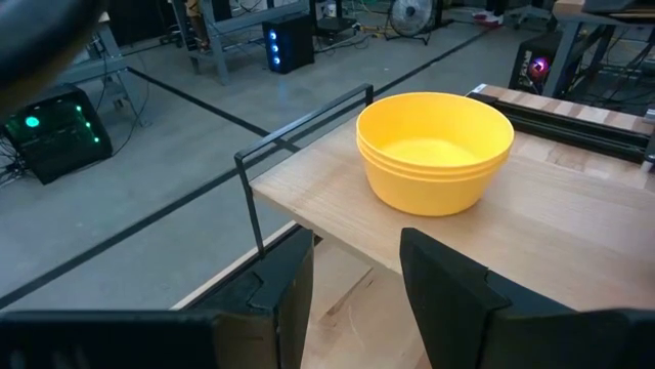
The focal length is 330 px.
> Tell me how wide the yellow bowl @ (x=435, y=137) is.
10.1 centimeters
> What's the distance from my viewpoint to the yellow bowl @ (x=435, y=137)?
31.2 centimeters
